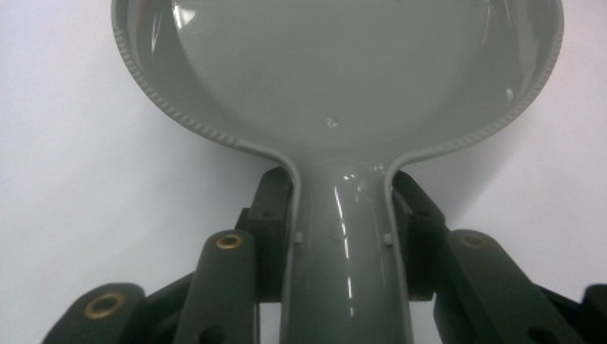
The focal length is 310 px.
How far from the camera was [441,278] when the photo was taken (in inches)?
2.69

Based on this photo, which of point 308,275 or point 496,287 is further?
point 308,275

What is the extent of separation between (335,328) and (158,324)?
3.7 centimetres

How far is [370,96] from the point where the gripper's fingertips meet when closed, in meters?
0.044

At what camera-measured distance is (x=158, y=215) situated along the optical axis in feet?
0.503

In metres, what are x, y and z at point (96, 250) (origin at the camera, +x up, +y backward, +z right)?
(-0.037, -0.147, -0.099)

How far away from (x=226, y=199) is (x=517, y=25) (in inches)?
6.10

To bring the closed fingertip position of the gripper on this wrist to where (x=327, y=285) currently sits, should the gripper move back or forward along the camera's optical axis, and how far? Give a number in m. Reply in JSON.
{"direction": "back", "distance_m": 0.039}

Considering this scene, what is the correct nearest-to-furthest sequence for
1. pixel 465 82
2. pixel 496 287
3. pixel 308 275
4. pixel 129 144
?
pixel 496 287, pixel 308 275, pixel 465 82, pixel 129 144

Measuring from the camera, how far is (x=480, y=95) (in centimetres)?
11.6

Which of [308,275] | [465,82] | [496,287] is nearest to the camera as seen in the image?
[496,287]

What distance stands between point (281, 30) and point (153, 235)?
11.4 cm

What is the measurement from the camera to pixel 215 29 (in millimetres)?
140

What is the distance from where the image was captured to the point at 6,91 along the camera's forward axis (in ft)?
0.594

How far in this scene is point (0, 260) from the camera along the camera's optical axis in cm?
14.6

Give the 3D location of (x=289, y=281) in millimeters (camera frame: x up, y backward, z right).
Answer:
(-26, -75, -3)

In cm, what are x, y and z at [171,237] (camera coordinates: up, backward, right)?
(-3.1, -14.9, -6.4)

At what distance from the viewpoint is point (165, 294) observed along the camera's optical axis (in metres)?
0.063

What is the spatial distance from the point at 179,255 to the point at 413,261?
0.111m

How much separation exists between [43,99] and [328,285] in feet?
0.658

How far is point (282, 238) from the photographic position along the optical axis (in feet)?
0.246

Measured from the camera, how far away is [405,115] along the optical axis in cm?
12.0

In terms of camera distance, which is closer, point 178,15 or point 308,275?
point 308,275

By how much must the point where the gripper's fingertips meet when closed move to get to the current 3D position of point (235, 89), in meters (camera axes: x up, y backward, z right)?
(0.041, -0.013, -0.037)

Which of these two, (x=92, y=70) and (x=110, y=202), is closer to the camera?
(x=110, y=202)

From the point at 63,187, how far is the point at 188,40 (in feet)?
0.328

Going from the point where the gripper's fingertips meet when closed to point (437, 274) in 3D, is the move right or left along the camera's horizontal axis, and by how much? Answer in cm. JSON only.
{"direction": "right", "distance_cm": 2.1}
